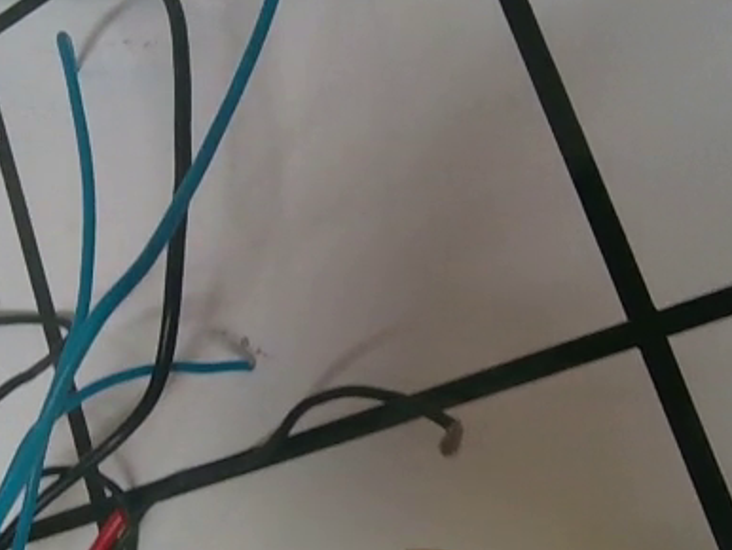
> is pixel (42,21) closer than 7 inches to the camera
Yes
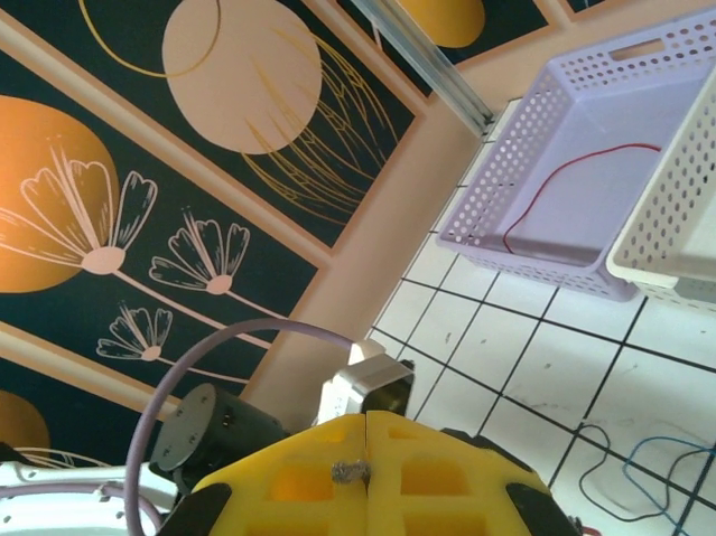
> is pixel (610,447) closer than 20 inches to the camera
Yes
